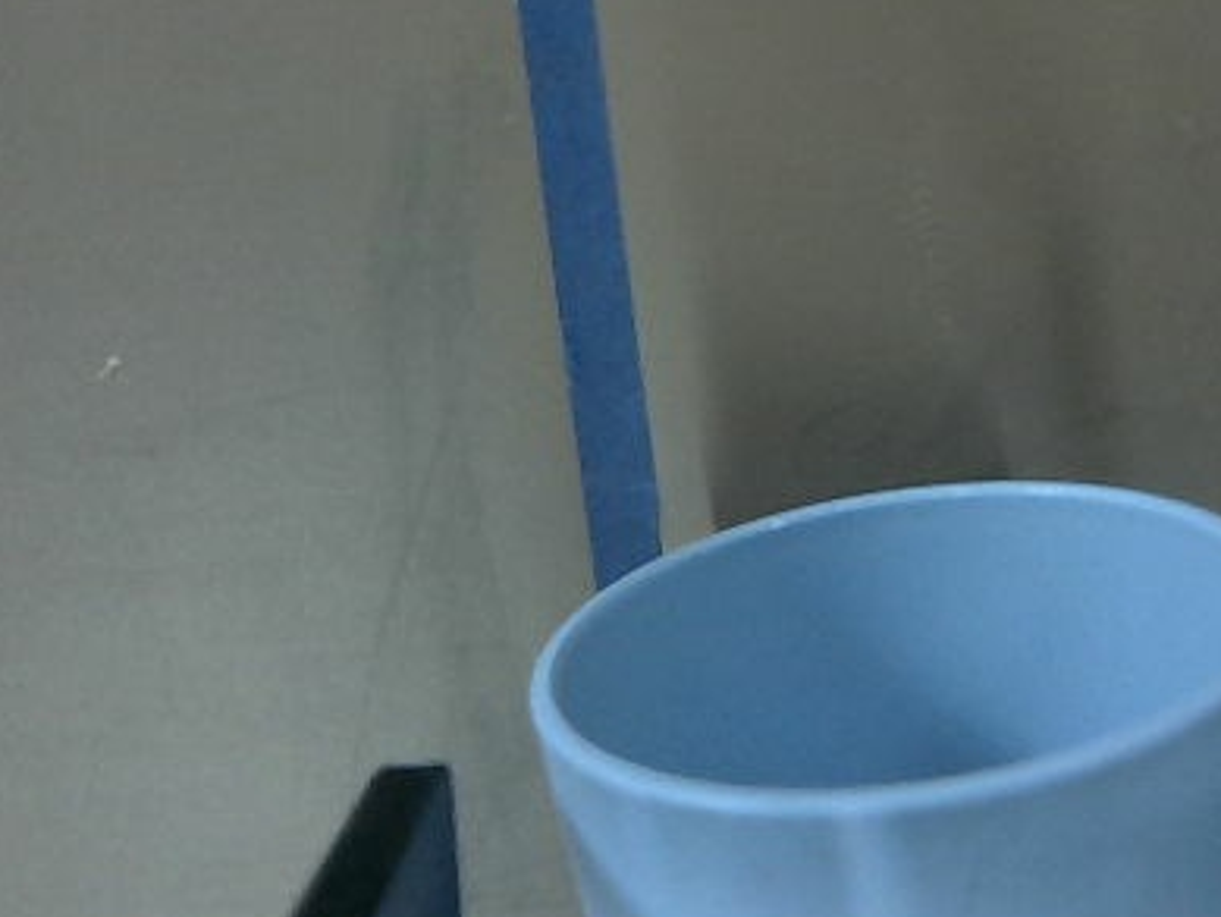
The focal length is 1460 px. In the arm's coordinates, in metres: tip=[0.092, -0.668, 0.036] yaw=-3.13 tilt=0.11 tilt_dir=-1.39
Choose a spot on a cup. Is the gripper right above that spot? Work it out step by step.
Cup: pixel (930, 748)
Spot straight below the gripper: (896, 790)
Gap right in the picture: about 0.005 m
Gap up in the picture: about -0.003 m
Picture right, in the arm's axes = (cos(yaw), sin(yaw)) = (cos(-3.13), sin(-3.13)) = (-1.000, -0.012)
Picture up, in the arm's axes = (-sin(yaw), cos(yaw)) = (0.012, -1.000)
Move = gap right * picture right + gap up * picture up = 0.005 * (-1.000, -0.012) + (-0.003) * (0.012, -1.000) = (-0.005, 0.003) m
New position = tip + move = (0.092, -0.668) + (-0.005, 0.003) = (0.087, -0.665) m
Length of the move = sqrt((-0.005)^2 + 0.003^2) = 0.006 m
Lined up (within 0.02 m)? 0.006 < 0.02, so yes
